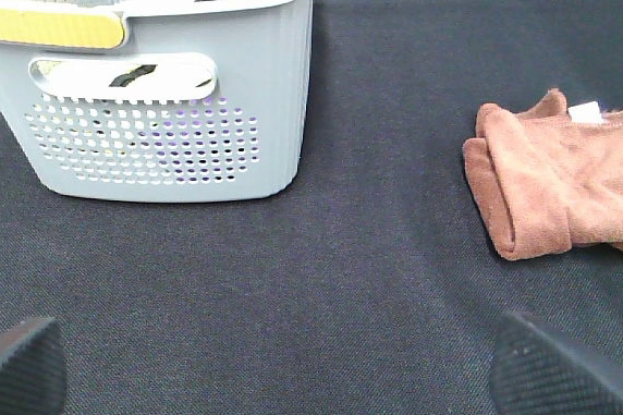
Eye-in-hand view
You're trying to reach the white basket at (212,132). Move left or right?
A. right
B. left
B. left
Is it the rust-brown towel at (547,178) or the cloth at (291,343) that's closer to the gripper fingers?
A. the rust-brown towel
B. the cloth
B. the cloth
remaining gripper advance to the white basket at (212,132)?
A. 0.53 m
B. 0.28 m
B. 0.28 m
